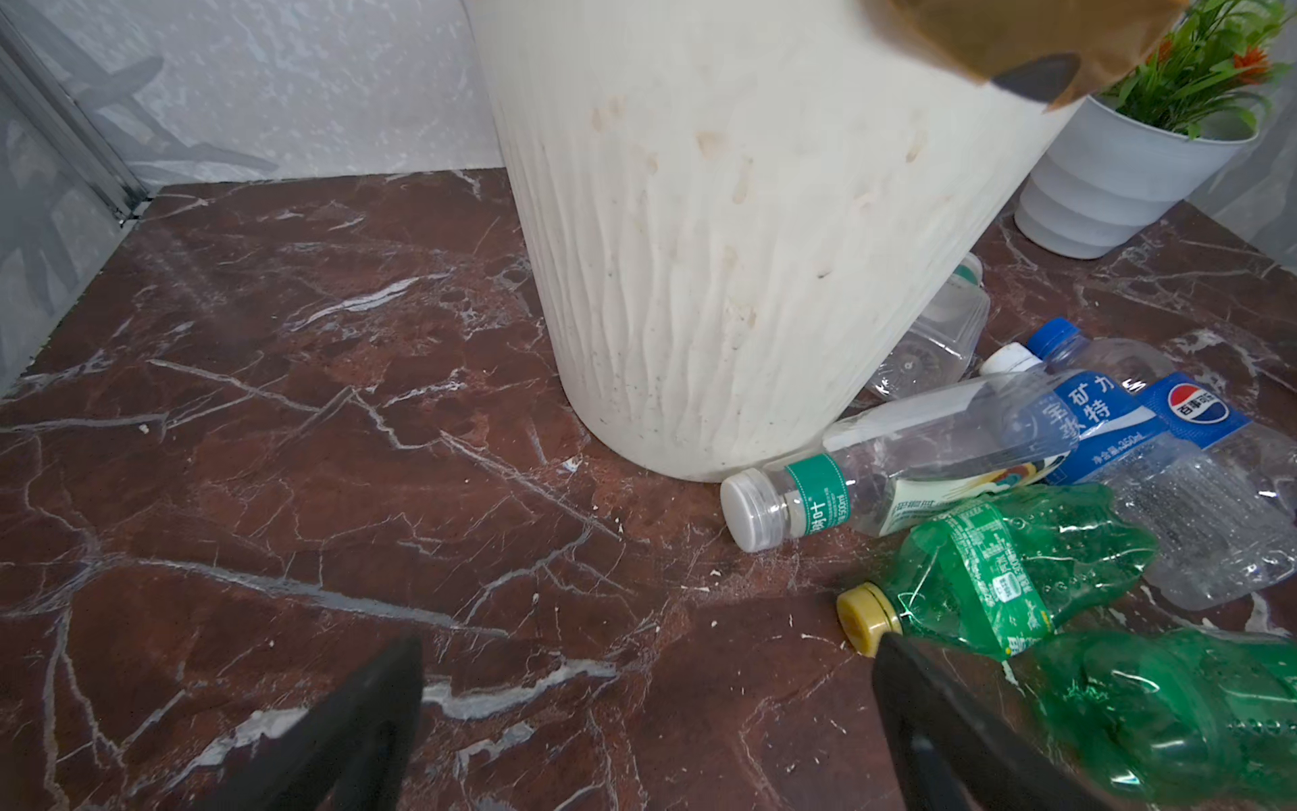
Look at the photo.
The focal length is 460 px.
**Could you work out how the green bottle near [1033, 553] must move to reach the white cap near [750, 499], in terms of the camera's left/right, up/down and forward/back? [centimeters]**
left by 14.7 cm, up by 2.6 cm, forward by 0.2 cm

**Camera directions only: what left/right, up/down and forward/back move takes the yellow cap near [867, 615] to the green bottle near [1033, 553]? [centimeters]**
right by 9.2 cm, up by 2.5 cm, forward by 1.1 cm

